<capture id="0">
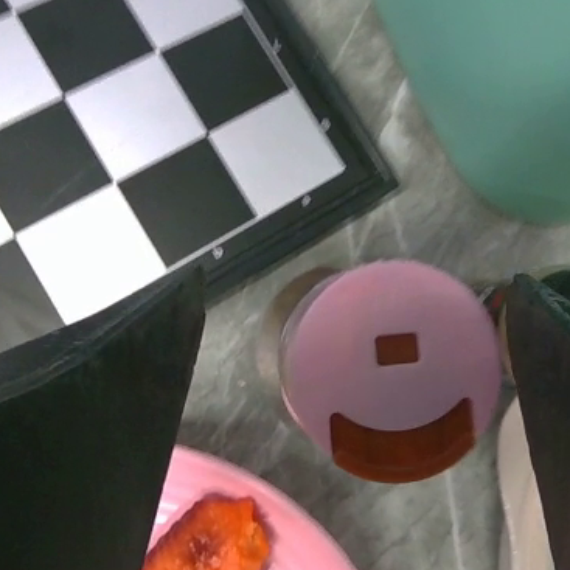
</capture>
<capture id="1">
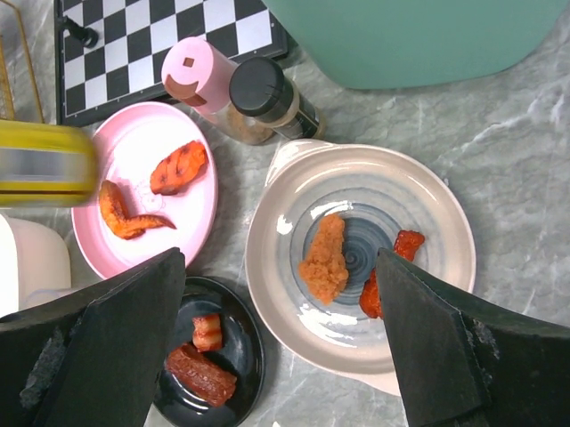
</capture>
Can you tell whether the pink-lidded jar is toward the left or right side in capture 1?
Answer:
left
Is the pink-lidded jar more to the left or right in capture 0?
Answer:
right
